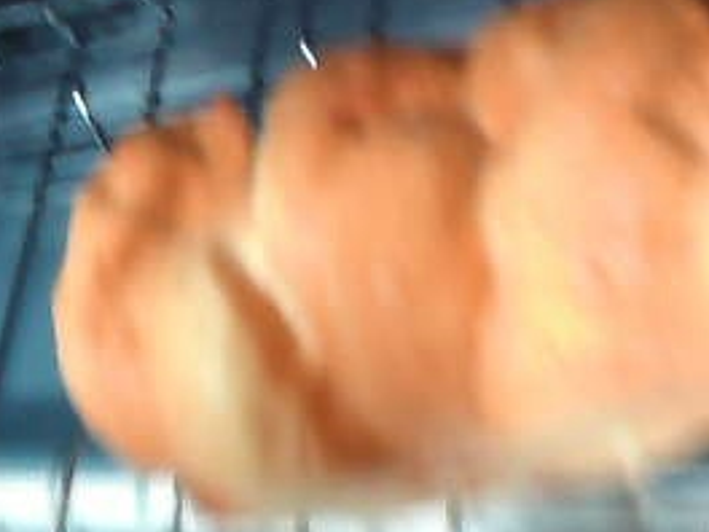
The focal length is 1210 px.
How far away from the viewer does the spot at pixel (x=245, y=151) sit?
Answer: 13.7 cm
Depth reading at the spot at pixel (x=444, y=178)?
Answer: 11.9 cm
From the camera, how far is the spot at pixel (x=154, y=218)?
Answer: 13.8 cm
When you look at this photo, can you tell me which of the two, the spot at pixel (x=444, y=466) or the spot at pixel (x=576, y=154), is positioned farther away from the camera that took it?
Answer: the spot at pixel (x=444, y=466)
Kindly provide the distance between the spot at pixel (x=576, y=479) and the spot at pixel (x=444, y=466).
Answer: 1.7 cm
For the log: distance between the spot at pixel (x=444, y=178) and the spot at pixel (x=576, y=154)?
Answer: 1.3 cm
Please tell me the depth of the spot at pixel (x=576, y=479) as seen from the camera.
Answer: 14.2 cm
